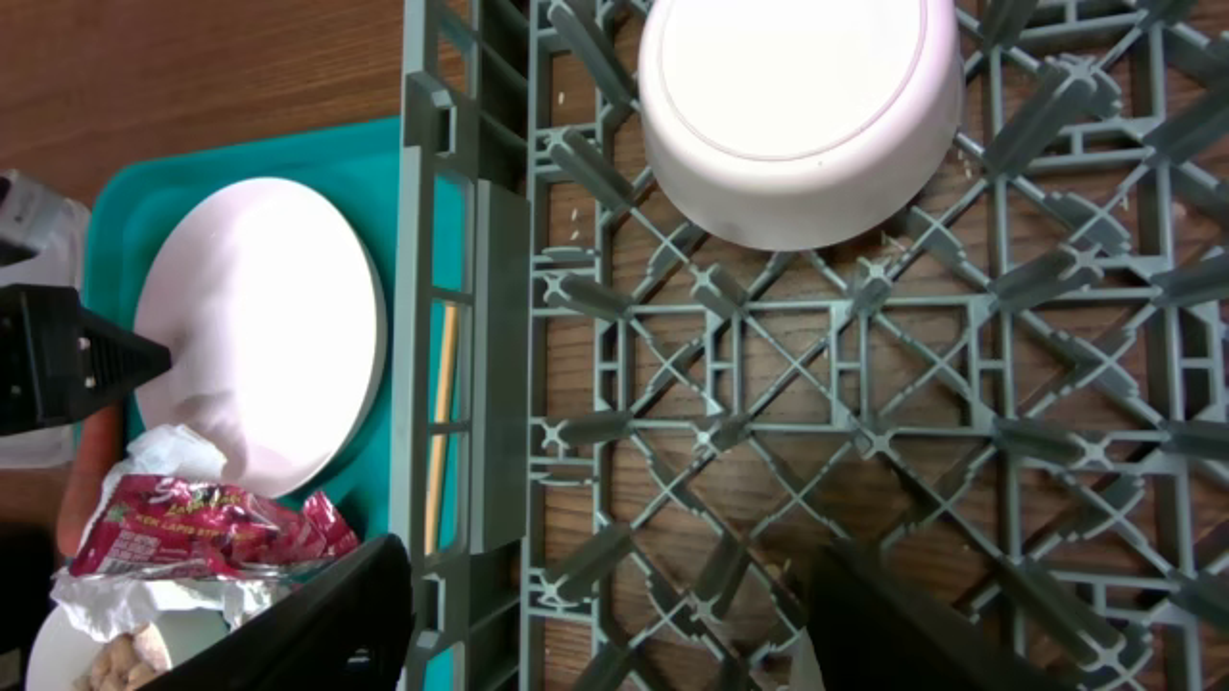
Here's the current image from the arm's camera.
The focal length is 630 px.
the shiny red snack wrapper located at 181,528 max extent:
0.127 m
